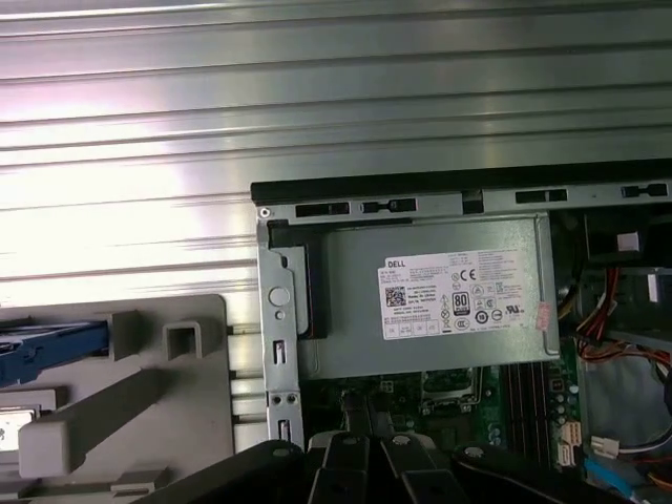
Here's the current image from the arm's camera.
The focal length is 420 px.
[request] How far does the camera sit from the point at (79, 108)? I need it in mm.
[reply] 376 mm
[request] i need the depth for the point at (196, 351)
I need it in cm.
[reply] 32.5 cm
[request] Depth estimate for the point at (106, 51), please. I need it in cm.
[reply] 37.8 cm
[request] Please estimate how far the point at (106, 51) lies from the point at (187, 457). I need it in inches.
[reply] 14.7 in
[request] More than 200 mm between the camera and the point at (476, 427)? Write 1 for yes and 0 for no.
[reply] 1
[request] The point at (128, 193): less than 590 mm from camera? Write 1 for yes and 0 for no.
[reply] 1
